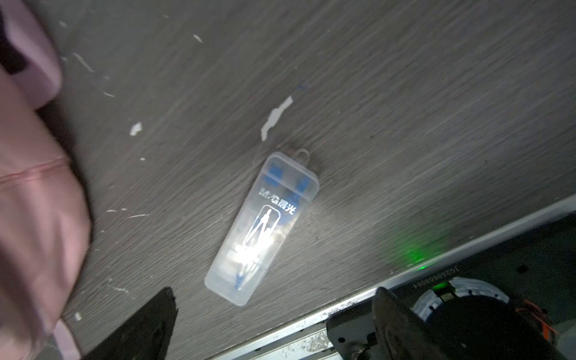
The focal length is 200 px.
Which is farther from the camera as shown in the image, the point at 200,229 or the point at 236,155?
the point at 200,229

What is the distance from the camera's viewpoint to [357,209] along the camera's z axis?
0.494 feet

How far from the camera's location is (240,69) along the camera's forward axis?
0.14 meters

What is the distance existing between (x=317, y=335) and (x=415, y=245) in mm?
118

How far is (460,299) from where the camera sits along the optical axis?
13.3 centimetres

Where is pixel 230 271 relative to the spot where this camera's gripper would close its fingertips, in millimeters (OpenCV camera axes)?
(-36, 19, 71)

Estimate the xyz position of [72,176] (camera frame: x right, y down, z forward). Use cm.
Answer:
(-17.2, -0.4, 17.0)

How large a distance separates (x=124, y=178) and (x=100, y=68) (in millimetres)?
79

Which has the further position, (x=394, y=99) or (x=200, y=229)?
(x=200, y=229)

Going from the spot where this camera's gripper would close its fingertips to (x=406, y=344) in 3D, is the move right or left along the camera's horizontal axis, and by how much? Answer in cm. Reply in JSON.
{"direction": "right", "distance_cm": 4.5}

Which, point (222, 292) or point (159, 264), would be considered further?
point (159, 264)

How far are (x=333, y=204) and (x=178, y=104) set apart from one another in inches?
5.27

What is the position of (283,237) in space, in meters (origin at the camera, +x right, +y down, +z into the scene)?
(0.005, 0.040, 0.151)

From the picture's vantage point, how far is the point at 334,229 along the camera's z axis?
0.16 m

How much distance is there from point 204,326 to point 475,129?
10.87 inches

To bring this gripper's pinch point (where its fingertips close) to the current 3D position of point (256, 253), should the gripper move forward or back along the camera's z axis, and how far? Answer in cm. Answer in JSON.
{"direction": "forward", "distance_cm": 6.4}

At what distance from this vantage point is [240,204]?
0.539 ft

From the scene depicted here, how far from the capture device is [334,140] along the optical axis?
13.9 cm

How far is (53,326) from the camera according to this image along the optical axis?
0.19 metres

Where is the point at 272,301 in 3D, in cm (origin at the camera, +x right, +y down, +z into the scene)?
(-0.3, 10.5, 18.8)

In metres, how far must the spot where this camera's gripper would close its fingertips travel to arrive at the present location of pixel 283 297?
0.10

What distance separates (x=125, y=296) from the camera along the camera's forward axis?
0.704ft

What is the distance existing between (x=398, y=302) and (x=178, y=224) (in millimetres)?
168

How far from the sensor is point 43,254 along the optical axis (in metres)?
0.16

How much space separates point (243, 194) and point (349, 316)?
134 mm
